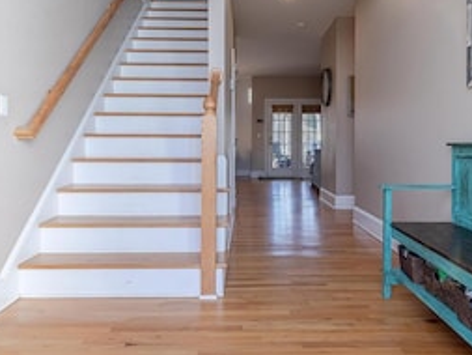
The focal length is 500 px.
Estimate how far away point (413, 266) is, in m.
2.562
